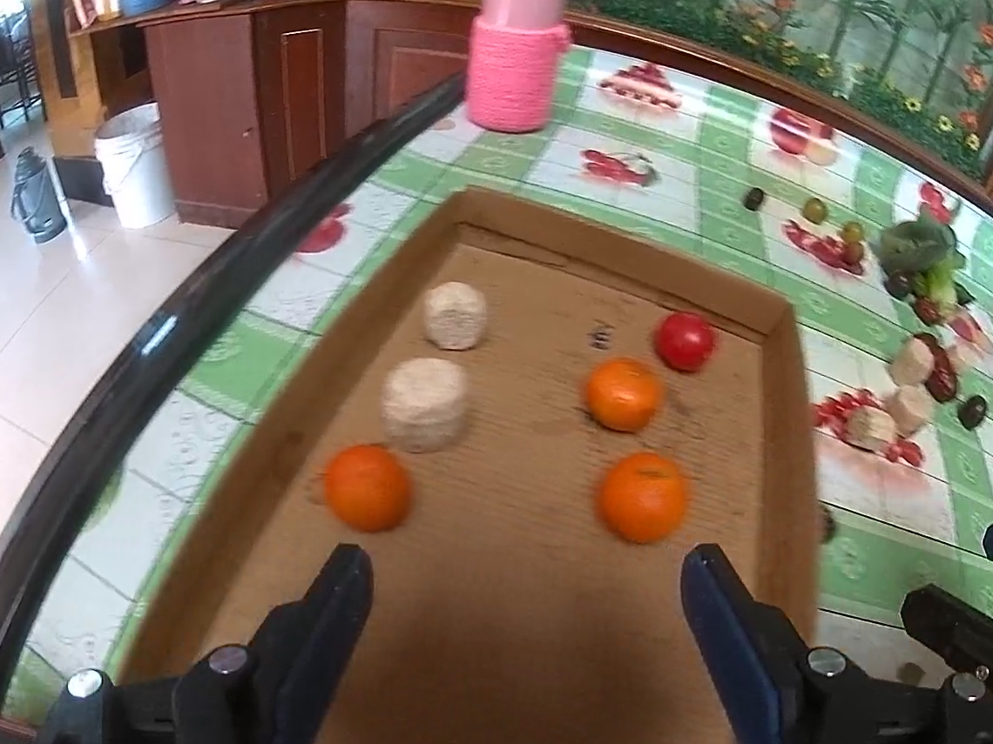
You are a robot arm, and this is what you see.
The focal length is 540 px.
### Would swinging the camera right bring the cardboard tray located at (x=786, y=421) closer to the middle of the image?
yes

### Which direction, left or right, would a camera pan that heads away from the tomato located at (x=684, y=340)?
left

